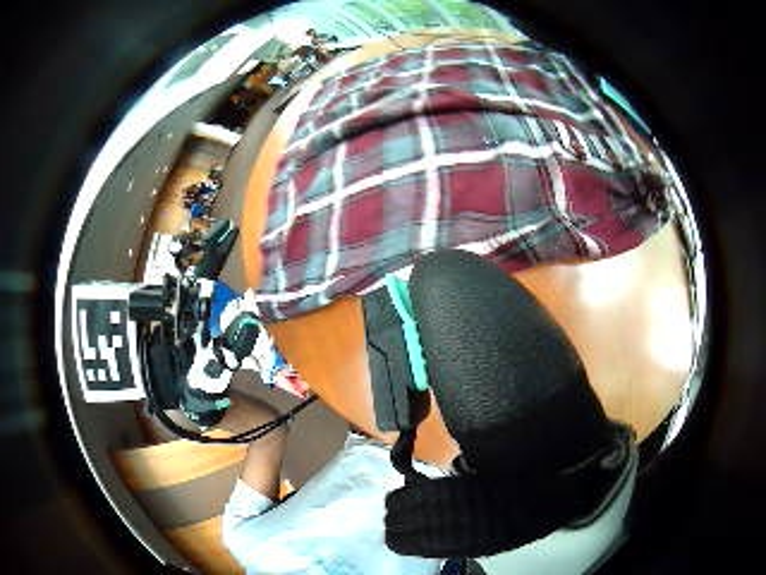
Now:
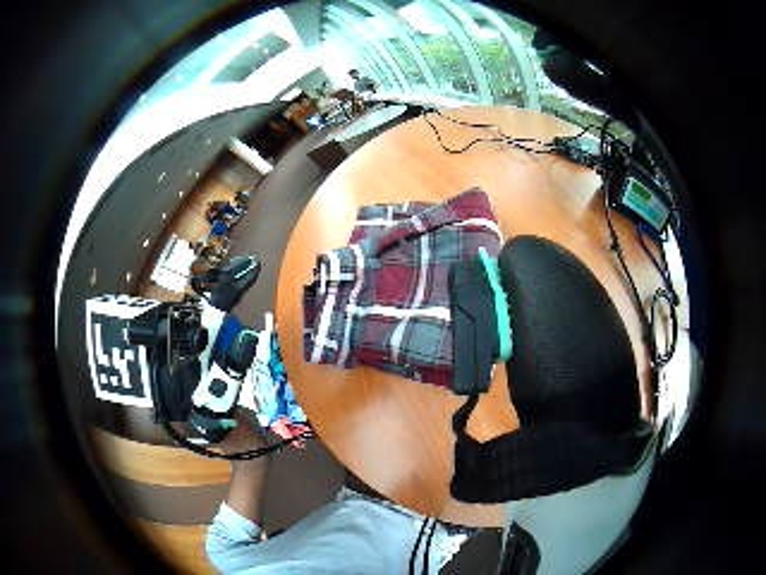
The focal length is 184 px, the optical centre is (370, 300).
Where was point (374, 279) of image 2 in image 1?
moved
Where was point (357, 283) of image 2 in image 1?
moved
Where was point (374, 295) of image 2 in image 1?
moved
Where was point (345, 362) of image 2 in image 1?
moved
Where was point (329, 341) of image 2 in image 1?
moved
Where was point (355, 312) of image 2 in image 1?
moved
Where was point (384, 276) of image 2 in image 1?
moved
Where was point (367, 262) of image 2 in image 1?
moved
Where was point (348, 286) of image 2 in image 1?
moved
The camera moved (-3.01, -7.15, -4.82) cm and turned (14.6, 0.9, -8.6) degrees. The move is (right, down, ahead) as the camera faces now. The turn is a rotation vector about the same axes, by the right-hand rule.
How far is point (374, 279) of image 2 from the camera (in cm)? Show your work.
Match in image 1: it moved, so can't triangulate
Depth ~ 24.9 cm
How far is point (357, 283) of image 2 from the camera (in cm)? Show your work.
Match in image 1: it moved, so can't triangulate
Depth ~ 25.0 cm
